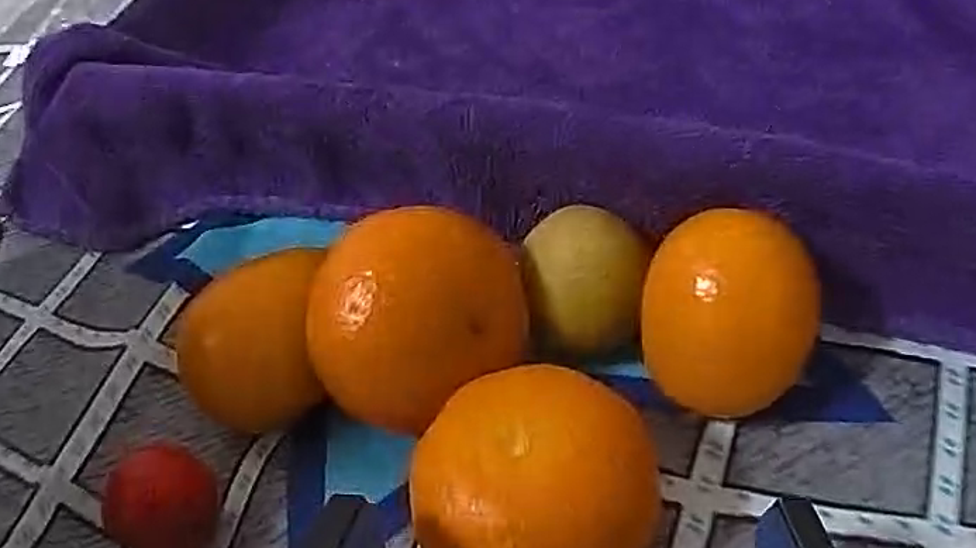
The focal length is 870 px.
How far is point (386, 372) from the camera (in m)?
0.142
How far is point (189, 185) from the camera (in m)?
0.204
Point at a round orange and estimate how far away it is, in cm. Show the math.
Location: (414, 299)
Edges: (318, 376), (506, 244)
Size in pixels = √((506 - 318)² + (376 - 244)²) = 230 px
Real size ≈ 4.0 cm
Distance = focal length × real size / size in pixels = 870 × 4.0 / 230 = 15.1 cm
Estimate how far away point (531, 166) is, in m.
0.165
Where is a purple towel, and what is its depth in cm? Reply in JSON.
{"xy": [806, 7], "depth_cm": 23.2}
